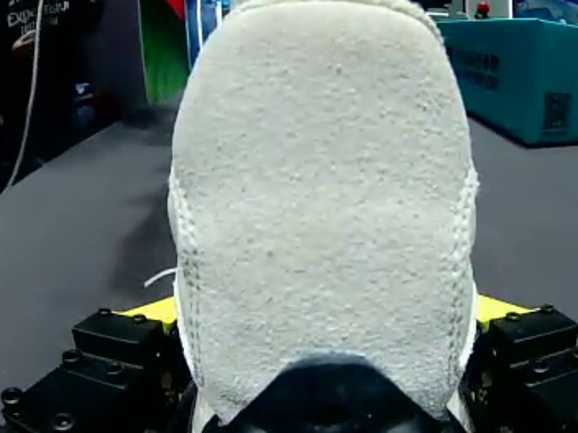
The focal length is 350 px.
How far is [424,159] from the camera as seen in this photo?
60mm

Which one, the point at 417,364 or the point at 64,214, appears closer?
the point at 417,364

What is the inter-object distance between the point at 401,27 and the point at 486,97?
0.42 meters

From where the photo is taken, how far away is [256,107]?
2.42 inches

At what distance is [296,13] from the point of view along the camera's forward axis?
0.194ft

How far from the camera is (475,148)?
32.1 centimetres

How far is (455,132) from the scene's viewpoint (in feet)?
0.20

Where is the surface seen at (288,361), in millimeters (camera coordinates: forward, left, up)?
(63, 1, -28)

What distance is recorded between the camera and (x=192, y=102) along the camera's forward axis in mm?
64

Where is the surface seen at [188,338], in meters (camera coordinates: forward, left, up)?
(0.070, 0.022, -0.027)

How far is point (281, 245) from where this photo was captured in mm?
63

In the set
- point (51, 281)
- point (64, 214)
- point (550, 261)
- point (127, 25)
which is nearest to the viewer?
point (550, 261)

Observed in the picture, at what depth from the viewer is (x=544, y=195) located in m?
0.22

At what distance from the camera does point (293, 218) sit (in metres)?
0.06

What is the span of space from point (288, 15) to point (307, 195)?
0.116ft

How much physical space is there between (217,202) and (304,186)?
0.055 feet

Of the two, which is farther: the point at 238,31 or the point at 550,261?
the point at 550,261

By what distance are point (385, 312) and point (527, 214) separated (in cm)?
20.3

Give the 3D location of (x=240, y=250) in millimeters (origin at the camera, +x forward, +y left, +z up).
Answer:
(65, 9, -6)

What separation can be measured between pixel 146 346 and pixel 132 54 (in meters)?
4.52

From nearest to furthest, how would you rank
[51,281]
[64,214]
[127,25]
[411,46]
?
[411,46] < [51,281] < [64,214] < [127,25]

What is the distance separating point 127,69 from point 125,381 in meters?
4.56

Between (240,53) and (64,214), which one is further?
(64,214)
